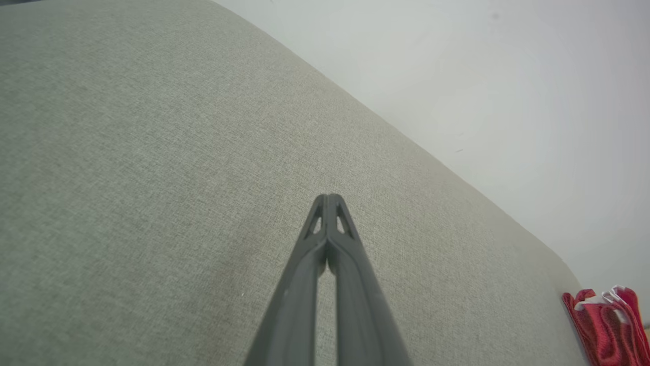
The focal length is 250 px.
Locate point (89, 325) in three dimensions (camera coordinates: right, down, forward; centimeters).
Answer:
(-10.8, 6.8, 10.6)

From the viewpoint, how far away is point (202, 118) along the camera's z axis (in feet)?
0.643

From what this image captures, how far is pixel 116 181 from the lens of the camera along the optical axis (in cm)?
14.0

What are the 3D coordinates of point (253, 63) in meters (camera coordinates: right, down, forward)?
(-0.083, -0.133, 0.288)

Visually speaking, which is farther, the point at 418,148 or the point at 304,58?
the point at 304,58

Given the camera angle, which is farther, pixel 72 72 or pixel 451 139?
pixel 451 139

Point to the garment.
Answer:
[607,325]

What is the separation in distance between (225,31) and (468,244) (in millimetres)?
402

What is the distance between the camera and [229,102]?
22.2 cm

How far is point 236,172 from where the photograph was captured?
0.601 feet

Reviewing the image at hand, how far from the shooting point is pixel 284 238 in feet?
0.572

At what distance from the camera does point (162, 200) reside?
0.486 ft

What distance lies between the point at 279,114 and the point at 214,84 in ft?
0.214

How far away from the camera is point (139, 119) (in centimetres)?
16.8

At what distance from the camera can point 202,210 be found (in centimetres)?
15.7

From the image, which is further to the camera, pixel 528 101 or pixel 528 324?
pixel 528 101

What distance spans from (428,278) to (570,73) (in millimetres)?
562

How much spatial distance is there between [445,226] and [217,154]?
0.257 metres
